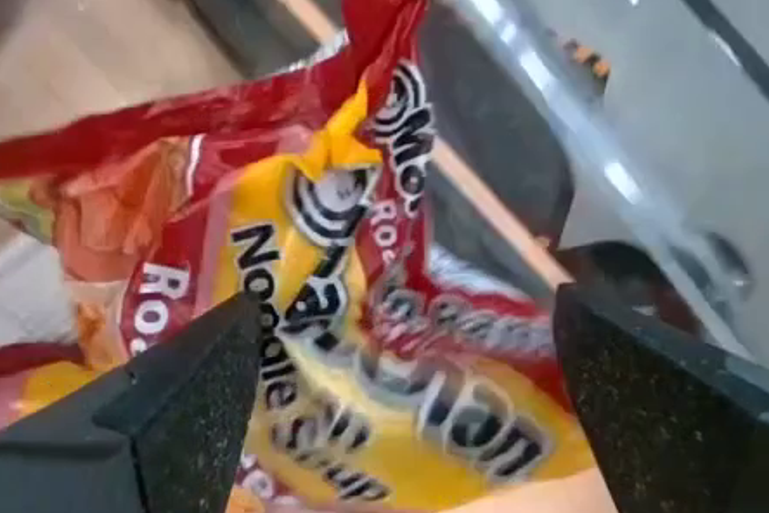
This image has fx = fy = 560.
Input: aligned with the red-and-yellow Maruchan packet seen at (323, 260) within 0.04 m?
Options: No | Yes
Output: Yes
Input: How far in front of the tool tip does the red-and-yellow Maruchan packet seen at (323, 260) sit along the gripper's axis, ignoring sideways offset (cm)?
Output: 0.7 cm
